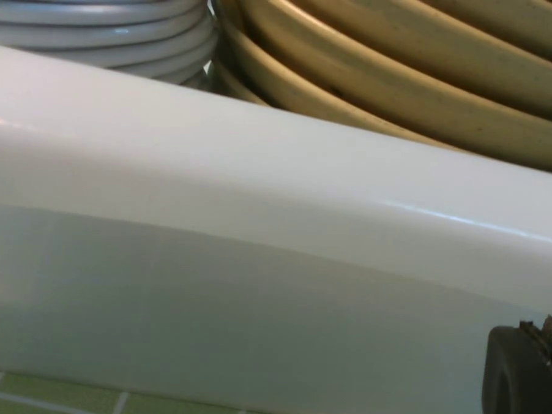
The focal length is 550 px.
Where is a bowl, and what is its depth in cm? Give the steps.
Pixel: (496, 71)
Edge pixels: (491, 99), (512, 45)
Size in the image = sqrt((512 - 491)^2 + (99 - 45)^2) = 58 px
Real size ≈ 1.7 cm
Depth = focal length * real size / size in the image = 550 * 1.7 / 58 = 16.1 cm
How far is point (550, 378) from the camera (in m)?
0.091
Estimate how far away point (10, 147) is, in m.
0.109
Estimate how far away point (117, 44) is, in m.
0.163
